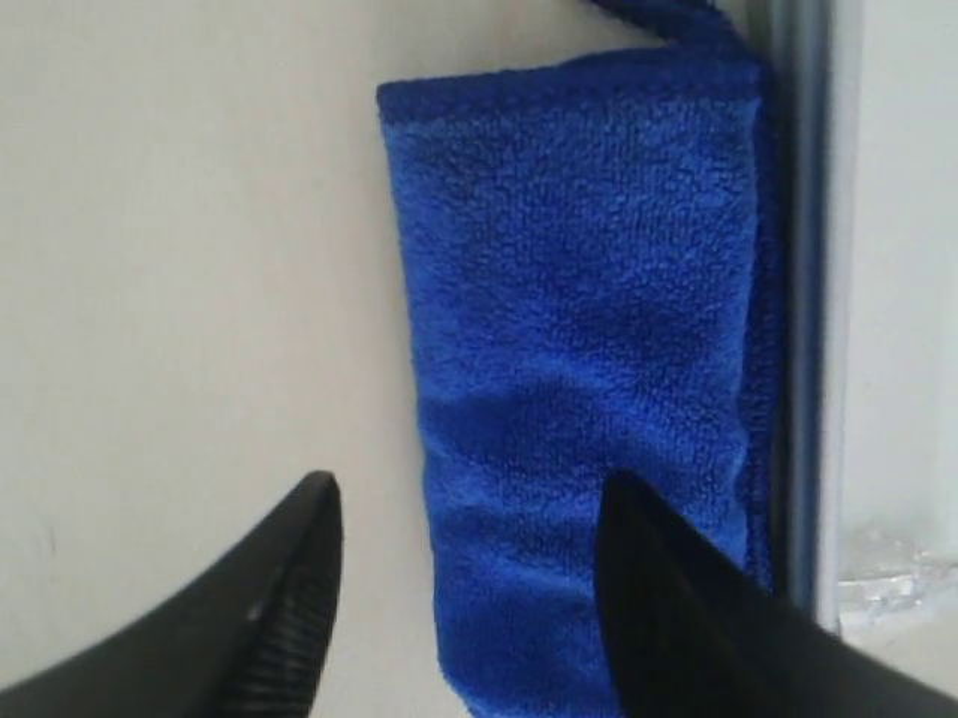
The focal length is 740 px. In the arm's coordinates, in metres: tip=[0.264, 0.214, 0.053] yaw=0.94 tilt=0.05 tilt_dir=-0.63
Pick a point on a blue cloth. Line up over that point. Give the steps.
Blue cloth: pixel (587, 201)
Going straight down, the gripper lands at: (472, 435)
Gap right in the picture ≈ 0.018 m
Gap up in the picture ≈ 0.048 m
Picture right, in the arm's axes = (cos(yaw), sin(yaw)) = (cos(0.94), sin(0.94)) = (0.590, 0.808)
Picture up, in the arm's axes = (-sin(yaw), cos(yaw)) = (-0.808, 0.590)
Move = gap right × picture right + gap up × picture up = 0.018 × (0.590, 0.808) + 0.048 × (-0.808, 0.590) = (-0.028, 0.043) m
New position = tip + move = (0.264, 0.214) + (-0.028, 0.043) = (0.236, 0.257) m
Length of the move = √((-0.028)² + 0.043²) = 0.051 m
Lined up to begin with (within 0.02 m)? 0.051 ≥ 0.02, so no
